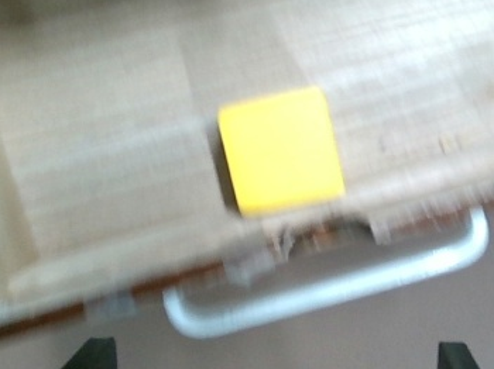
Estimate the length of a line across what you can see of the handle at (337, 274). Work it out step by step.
Physical size ≈ 17.0 cm
Endpoints: (170, 319), (488, 234)
Apparent size = √((488 - 170)² + (319 - 234)²) = 329 px
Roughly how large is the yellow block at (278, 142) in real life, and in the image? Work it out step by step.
Physical size ≈ 5.2 cm
Endpoints: (269, 96), (292, 206)
Apparent size = √((292 - 269)² + (206 - 96)²) = 112 px
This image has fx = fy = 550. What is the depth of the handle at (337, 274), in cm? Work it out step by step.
Depth = focal length · physical size / apparent size = 550 · 17.0 / 329 = 28.4 cm
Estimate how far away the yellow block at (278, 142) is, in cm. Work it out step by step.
Depth = focal length · physical size / apparent size = 550 · 5.2 / 112 = 25.5 cm
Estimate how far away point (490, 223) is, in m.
0.43
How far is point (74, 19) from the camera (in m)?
0.29
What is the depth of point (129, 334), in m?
0.42
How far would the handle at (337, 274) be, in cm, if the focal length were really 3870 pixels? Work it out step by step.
Depth = focal length · physical size / apparent size = 3870 · 17.0 / 329 = 200.0 cm
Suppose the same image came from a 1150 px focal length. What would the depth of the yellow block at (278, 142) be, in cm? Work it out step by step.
Depth = focal length · physical size / apparent size = 1150 · 5.2 / 112 = 53.4 cm
